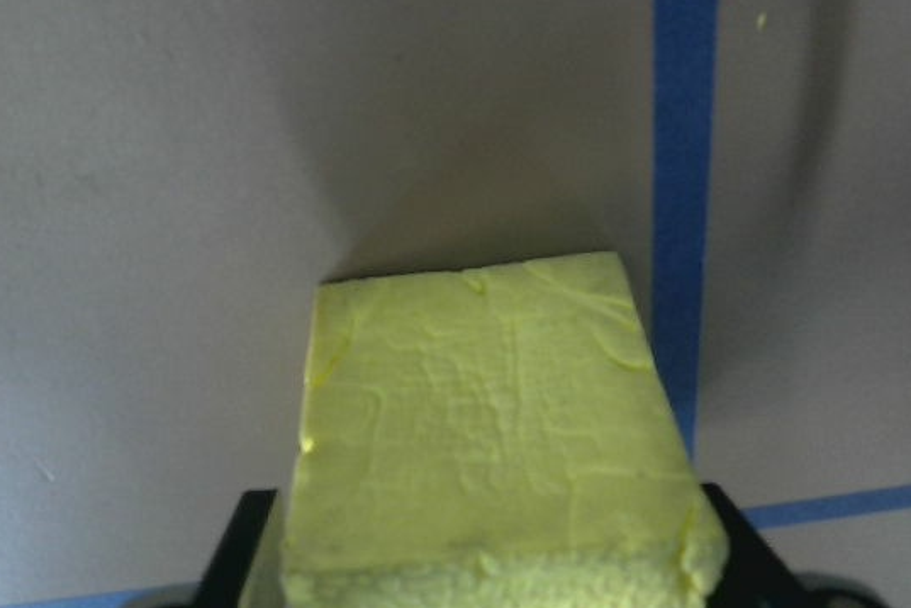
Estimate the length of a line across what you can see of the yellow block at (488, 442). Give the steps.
True size ≈ 5.8 cm
Edge pixels: (301, 442), (681, 442)
Size in pixels = 681 − 301 = 380 px
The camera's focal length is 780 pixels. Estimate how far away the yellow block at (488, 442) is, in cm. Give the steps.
Depth = focal length × true size ÷ size in pixels = 780 × 5.8 ÷ 380 = 11.9 cm
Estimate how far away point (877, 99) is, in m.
0.141
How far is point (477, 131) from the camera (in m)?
0.141
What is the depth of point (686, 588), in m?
0.103
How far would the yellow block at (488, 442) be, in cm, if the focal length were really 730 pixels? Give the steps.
Depth = focal length × true size ÷ size in pixels = 730 × 5.8 ÷ 380 = 11.1 cm
